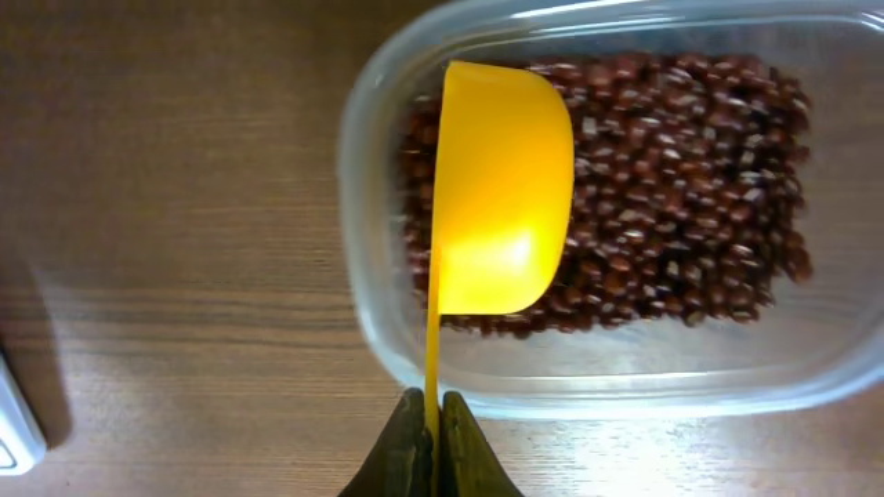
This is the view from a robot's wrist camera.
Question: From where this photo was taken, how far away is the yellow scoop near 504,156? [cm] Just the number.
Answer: 10.4

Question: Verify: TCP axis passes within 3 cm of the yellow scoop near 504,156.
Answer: no

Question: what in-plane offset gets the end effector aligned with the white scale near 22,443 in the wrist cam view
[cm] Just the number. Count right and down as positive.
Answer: (-21.2, +11.4)

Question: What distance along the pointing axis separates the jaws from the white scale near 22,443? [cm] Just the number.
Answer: 9.1

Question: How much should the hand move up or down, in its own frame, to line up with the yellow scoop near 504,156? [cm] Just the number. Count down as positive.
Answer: -4.7

